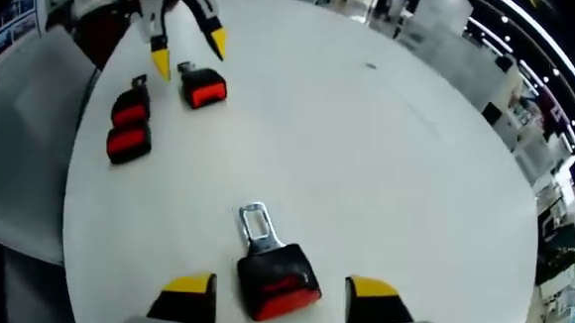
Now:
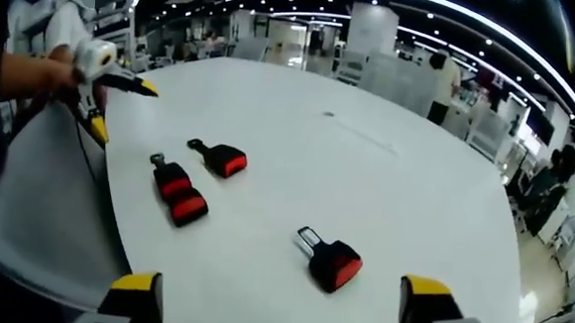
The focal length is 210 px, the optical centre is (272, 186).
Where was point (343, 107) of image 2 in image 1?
[390, 64]
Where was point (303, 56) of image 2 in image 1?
[367, 17]
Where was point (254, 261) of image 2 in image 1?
[171, 231]
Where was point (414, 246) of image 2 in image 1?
[420, 283]
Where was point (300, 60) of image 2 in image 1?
[363, 20]
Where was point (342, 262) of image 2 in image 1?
[280, 287]
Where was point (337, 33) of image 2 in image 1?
[405, 3]
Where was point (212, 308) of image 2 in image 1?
[108, 275]
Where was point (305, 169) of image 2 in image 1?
[307, 119]
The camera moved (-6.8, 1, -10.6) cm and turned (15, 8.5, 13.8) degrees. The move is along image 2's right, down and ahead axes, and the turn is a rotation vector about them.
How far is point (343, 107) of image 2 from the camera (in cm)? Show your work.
Same point in image 1: (390, 64)
Lens distortion: too large to triangulate
Estimated depth ≈ 68.8 cm
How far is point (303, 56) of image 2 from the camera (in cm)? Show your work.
Same point in image 1: (367, 17)
Lens distortion: too large to triangulate
Estimated depth ≈ 519.5 cm
